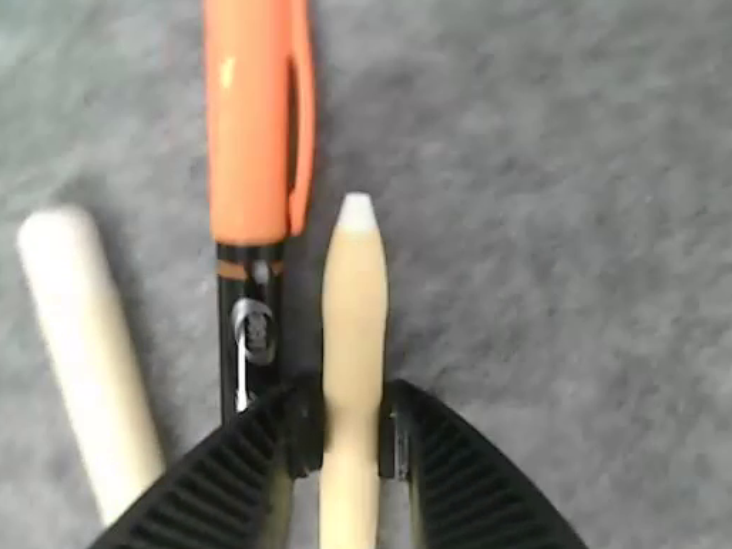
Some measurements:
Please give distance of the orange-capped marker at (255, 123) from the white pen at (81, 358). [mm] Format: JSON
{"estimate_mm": 55}

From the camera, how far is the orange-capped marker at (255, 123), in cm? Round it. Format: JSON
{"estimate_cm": 11}

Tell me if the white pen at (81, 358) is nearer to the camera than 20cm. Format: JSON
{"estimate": true}

